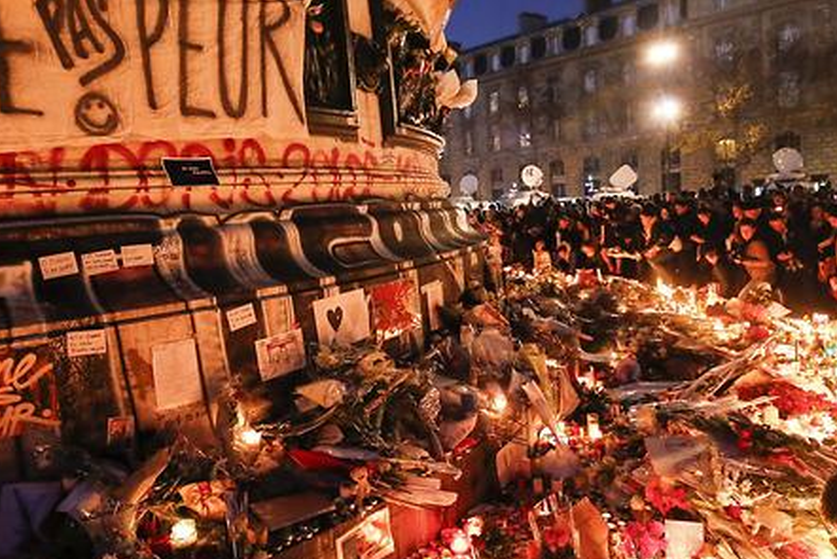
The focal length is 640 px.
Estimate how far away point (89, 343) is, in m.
3.900
